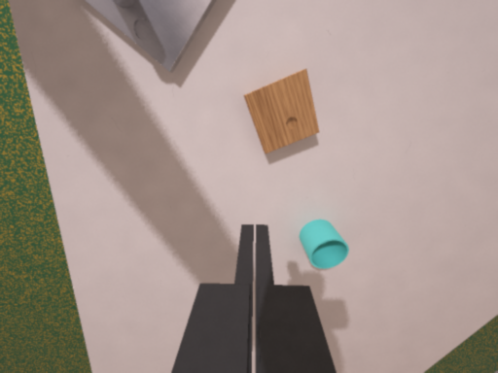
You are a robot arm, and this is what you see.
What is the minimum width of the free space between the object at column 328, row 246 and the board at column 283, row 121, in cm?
13.2
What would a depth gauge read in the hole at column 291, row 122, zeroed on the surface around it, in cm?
0.4
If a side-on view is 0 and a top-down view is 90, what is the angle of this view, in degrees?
64
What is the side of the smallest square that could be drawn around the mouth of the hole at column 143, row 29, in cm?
1.6
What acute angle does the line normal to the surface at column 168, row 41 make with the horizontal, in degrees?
90
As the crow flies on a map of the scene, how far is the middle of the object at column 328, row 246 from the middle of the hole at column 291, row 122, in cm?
18.2
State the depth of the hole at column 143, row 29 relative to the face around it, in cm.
0.4
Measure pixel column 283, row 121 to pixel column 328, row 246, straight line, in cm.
21.0
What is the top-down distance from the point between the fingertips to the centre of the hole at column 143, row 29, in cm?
14.3
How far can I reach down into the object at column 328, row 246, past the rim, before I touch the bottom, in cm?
4.0
